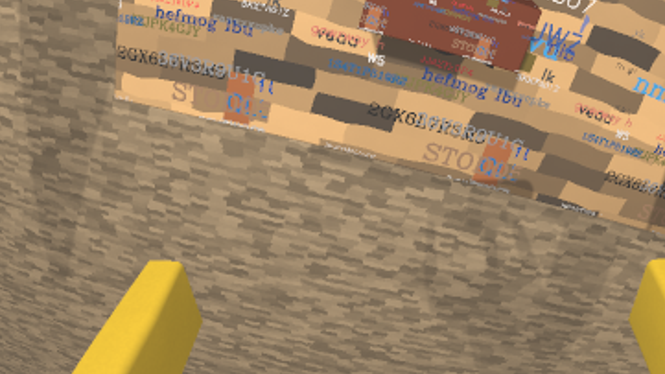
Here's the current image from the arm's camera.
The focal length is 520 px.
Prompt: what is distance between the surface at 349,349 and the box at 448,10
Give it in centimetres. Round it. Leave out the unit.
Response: 179

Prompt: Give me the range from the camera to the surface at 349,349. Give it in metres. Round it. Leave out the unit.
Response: 1.91

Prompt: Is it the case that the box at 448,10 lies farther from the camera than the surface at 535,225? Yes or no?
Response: No.

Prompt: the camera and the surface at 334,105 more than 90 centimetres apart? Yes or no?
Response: No.

